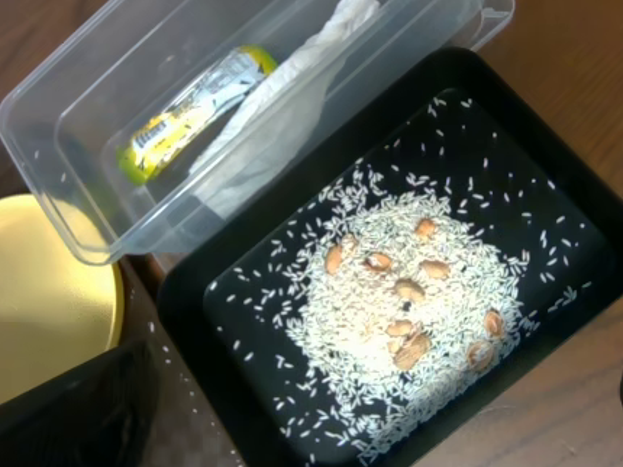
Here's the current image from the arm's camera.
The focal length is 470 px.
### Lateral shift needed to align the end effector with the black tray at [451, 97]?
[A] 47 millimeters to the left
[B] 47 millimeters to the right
B

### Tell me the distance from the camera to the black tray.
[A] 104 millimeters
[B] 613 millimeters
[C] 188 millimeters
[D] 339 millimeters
D

